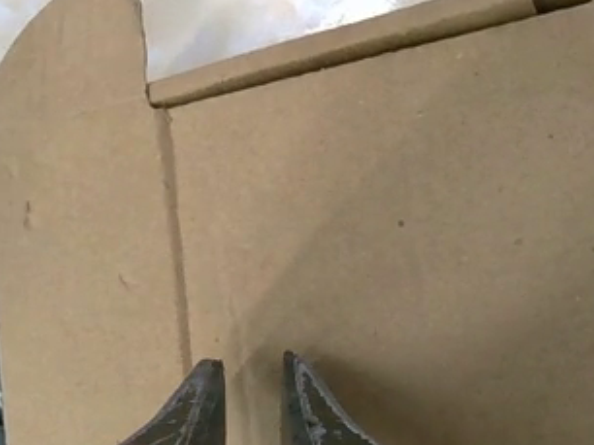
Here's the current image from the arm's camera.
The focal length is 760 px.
Looking at the spot at (268, 243) and the spot at (198, 10), the one further back is the spot at (198, 10).
From the viewpoint of this photo, the spot at (445, 0) is 141 millimeters away.
Straight-line distance, the spot at (198, 10) to the spot at (363, 197): 108 millimeters.
The spot at (78, 253) is at a depth of 169 millimeters.
